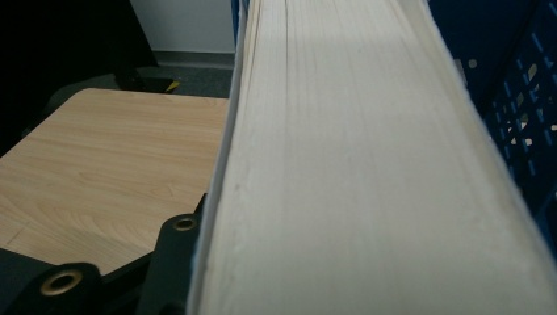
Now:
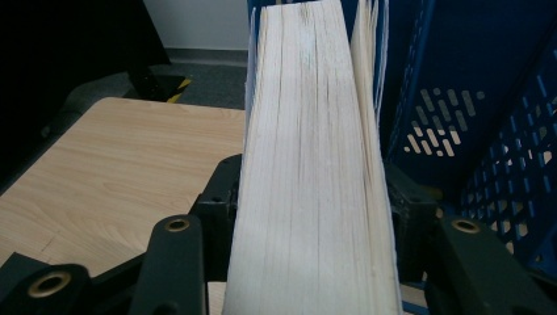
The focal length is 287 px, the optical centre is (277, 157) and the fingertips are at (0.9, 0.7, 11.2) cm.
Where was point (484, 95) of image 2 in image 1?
[476, 63]
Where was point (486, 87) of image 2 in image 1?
[479, 53]
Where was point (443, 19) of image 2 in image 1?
out of view
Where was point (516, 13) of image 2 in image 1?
out of view
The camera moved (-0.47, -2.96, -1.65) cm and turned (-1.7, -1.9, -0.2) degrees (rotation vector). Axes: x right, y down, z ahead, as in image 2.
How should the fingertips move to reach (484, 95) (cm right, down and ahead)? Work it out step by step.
Same point in image 1: (476, 63)
Lens distortion: small
Without the rotation = (476, 63) rotated by (1.7, 1.9, 0.2) degrees = (493, 52)
Parallax in y = 52 - 95 = -43 px
Pixels from centre = 52 - 157 = -105 px
Depth = (focal length * move down - pixels from centre * move ahead) / parallax = (287 * (-2.96) - (-105) * (-1.65)) / (-43) = (-849.52 - 173.25) / (-43) = -1022.77 / (-43) = 23.8 cm
Right of the camera: about 17.4 cm
Down from the camera: about -5.2 cm
From the fingertips = (right, down, depth) - fingertips = (17.4, -5.2, 23.8) - (0.9, 0.7, 11.2) = (16.5, -5.9, 12.6) cm
Between the fingers? no
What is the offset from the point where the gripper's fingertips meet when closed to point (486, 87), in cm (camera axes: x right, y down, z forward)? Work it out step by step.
Same point in image 1: (479, 53)
Lens distortion: small
Without the rotation = (479, 53) rotated by (1.7, 1.9, 0.2) degrees = (496, 41)
Parallax in y = 41 - 87 = -46 px
Pixels from centre = 41 - 157 = -116 px
Depth = (focal length * move down - pixels from centre * move ahead) / parallax = (287 * (-2.96) - (-116) * (-1.65)) / (-46) = (-849.52 - 191.4) / (-46) = -1040.92 / (-46) = 22.6 cm
Right of the camera: about 16.7 cm
Down from the camera: about -5.6 cm
From the fingertips = (right, down, depth) - fingertips = (16.7, -5.6, 22.6) - (0.9, 0.7, 11.2) = (15.8, -6.3, 11.4) cm
Between the fingers? no
